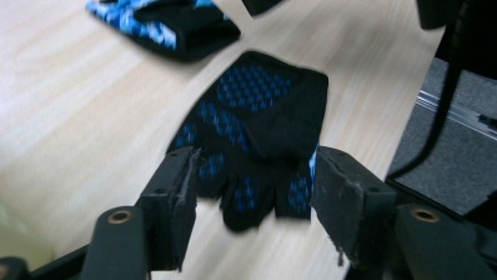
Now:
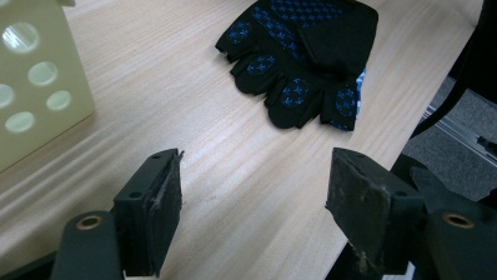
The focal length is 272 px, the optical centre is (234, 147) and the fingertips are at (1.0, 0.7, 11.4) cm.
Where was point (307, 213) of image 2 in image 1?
out of view
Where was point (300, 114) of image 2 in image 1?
[255, 214]
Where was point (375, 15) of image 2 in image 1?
[324, 79]
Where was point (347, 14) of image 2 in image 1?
[295, 86]
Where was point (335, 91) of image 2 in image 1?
[286, 185]
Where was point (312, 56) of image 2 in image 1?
[260, 152]
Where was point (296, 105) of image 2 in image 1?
[249, 209]
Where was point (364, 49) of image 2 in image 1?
[313, 127]
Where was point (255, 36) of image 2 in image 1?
[202, 138]
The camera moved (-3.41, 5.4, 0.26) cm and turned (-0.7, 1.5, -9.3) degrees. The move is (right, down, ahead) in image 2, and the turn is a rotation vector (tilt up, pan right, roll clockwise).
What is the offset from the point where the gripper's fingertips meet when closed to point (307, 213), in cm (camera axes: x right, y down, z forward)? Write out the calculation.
Match in image 1: out of view, so can't triangulate
Depth ≈ 12.5 cm
Right of the camera = (x − centre x) × depth ÷ focal length = (307 − 234) × 12.5 ÷ 272 = 3.4 cm
Down from the camera = (y − centre y) × depth ÷ focal length = (213 − 147) × 12.5 ÷ 272 = 3.0 cm
From the fingertips = (right, down, depth) − fingertips = (3.4, 3.0, 12.5) − (1.0, 0.7, 11.4) = (2.4, 2.3, 1.1) cm
Between the fingers? no
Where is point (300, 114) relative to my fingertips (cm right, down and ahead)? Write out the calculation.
Match in image 1: (255, 214)
Lens distortion: small
Without the rotation = (255, 214) rotated by (0.7, -1.5, 9.3) degrees = (237, 212)
Shift in y = 212 − 114 = 98 px
Pixels from centre = 212 − 147 = 65 px
Depth = (focal length × move down − pixels from centre × move ahead) ÷ shift = (272 × 5.4 − 65 × 0.26) ÷ 98 = (1468.8 − 16.9) ÷ 98 = 1451.9 ÷ 98 = 14.8 cm
Right of the camera = (x − centre x) × depth ÷ focal length = (300 − 234) × 14.8 ÷ 272 = 3.6 cm
Down from the camera = (y − centre y) × depth ÷ focal length = (114 − 147) × 14.8 ÷ 272 = -1.8 cm
From the fingertips = (right, down, depth) − fingertips = (3.6, -1.8, 14.8) − (1.0, 0.7, 11.4) = (2.6, -2.5, 3.4) cm
Between the fingers? no
